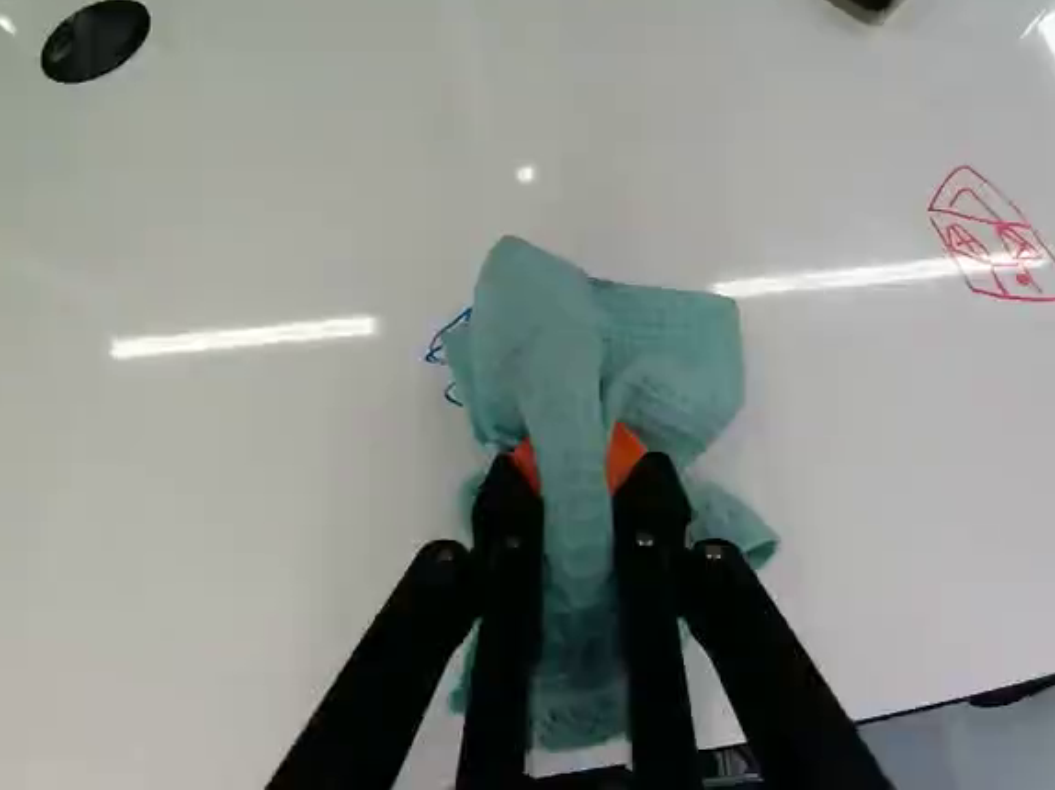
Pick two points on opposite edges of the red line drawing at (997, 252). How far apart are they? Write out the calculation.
Actual span ≈ 9.3 cm
Opposite edges: (942, 182), (1036, 302)
Span in the image = √((1036 − 942)² + (302 − 182)²) = 152 px
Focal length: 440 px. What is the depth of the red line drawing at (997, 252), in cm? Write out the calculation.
Distance = focal length × actual span ÷ span in the image = 440 × 9.3 ÷ 152 = 26.9 cm
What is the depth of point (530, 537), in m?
0.12
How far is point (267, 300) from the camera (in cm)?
25.9
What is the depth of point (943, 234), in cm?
27.1
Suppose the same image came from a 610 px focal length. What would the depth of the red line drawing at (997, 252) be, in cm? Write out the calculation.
Distance = focal length × actual span ÷ span in the image = 610 × 9.3 ÷ 152 = 37.3 cm
